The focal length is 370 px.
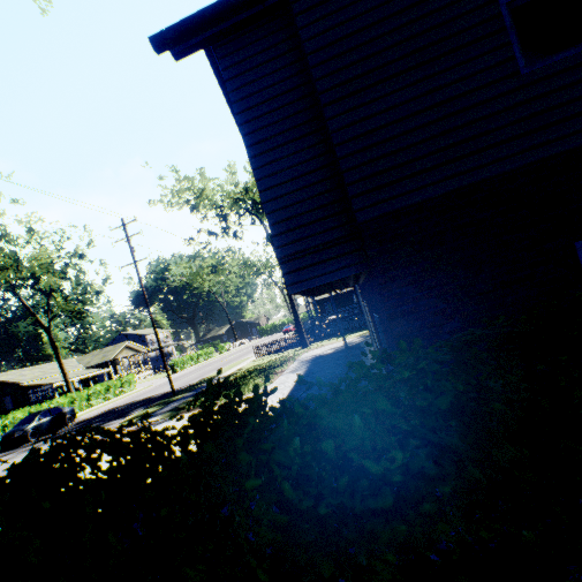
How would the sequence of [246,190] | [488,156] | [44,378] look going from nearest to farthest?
[488,156] < [246,190] < [44,378]

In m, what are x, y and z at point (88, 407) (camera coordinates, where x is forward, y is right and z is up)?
(31.91, -18.47, -10.62)

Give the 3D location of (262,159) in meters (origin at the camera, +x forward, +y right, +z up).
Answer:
(5.38, -0.42, 1.85)

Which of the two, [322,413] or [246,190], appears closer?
[322,413]

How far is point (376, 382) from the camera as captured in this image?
6.91 feet

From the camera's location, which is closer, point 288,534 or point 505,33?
point 288,534

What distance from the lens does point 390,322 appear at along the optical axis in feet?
14.8

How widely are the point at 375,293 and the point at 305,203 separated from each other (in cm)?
161

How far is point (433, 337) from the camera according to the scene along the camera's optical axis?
14.5 ft

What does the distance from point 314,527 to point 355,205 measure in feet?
12.7

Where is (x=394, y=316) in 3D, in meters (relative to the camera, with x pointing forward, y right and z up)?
(4.50, 1.24, -0.32)

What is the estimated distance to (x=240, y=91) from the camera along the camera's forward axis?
17.9 ft

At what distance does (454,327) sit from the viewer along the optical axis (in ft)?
14.4

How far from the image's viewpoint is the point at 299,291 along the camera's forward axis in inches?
206

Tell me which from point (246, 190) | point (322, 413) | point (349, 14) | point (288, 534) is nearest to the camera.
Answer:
point (288, 534)

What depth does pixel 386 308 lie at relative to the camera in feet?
14.8

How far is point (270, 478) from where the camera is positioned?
5.08 ft

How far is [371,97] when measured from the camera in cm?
462

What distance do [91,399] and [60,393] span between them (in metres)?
17.8

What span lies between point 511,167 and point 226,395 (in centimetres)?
402

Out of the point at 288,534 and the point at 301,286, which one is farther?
the point at 301,286

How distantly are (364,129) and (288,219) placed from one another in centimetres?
146

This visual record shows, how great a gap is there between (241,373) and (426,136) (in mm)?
22266
